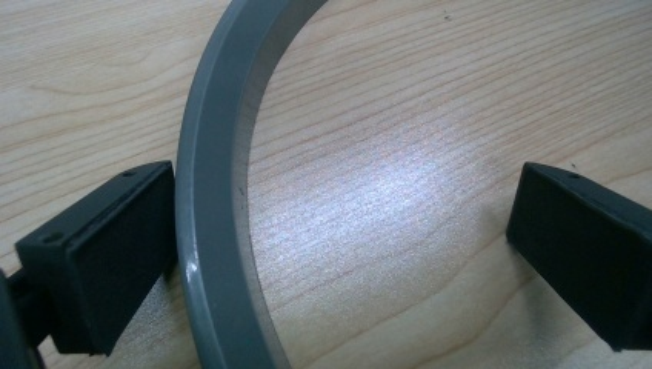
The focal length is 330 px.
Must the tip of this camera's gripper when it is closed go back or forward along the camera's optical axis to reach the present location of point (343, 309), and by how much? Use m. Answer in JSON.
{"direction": "back", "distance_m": 0.023}

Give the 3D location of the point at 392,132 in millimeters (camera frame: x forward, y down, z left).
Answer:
(109, -17, -22)

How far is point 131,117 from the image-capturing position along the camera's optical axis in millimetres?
109

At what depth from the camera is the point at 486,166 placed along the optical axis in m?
0.106

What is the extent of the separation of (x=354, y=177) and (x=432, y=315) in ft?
0.146

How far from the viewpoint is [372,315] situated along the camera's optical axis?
8.8 cm

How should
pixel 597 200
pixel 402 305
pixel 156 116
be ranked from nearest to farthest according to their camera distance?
1. pixel 597 200
2. pixel 402 305
3. pixel 156 116

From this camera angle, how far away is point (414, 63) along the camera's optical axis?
12.1 centimetres

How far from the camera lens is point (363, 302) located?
3.51 inches

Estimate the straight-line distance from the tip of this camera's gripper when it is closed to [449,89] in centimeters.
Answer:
4.9

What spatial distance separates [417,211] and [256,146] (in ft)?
0.176

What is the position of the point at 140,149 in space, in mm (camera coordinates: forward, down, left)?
(105, -11, 58)

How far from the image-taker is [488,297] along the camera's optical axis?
0.296 ft

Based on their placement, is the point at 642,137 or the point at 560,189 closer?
the point at 560,189

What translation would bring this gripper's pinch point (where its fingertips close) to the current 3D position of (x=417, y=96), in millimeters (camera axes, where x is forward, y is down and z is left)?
(4, -32, -22)

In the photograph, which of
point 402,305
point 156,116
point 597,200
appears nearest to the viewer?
point 597,200

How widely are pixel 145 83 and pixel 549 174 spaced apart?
124 mm

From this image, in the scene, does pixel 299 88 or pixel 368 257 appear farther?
pixel 299 88

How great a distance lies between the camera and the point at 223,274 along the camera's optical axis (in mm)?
73

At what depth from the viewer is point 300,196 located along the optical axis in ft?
0.329

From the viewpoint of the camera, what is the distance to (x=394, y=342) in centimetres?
8.6

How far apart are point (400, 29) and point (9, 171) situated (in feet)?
0.456

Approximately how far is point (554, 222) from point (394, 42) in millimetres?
84

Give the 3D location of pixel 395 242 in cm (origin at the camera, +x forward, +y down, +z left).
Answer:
(9.6, 1.7, -2.0)

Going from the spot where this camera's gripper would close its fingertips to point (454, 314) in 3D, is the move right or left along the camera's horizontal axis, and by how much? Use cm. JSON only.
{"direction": "right", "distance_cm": 2.4}

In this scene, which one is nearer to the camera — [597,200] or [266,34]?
[597,200]

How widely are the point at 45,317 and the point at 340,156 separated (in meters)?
0.078
